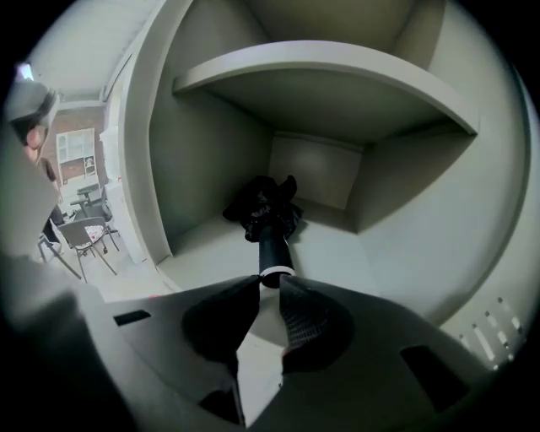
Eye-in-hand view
Q: In terms of depth, which comes first from the camera: the surface at (x=216, y=256) or the surface at (x=344, y=238)?
A: The surface at (x=216, y=256)
Q: does the surface at (x=266, y=132) sit further than 0.1 m away from the lens
Reply YES or NO.
A: YES
Q: Calculate the distance from the open locker at (x=190, y=160) to the surface at (x=216, y=256).
A: Approx. 0.131 m
Q: The surface at (x=248, y=232) to the surface at (x=329, y=162), how far?
A: Approx. 0.344 m
Q: Is the surface at (x=189, y=217) more remote from the camera than the open locker at (x=190, y=160)? Reply YES or NO.
A: YES
Q: Distance of the surface at (x=344, y=238) relative to the surface at (x=266, y=132)?
A: Approx. 0.342 m
Q: Which of the surface at (x=378, y=179) and the surface at (x=329, y=162) is at the greater distance from the camera?
A: The surface at (x=329, y=162)
Q: Distance of the surface at (x=248, y=232) from the lens?
A: Approx. 0.183 m
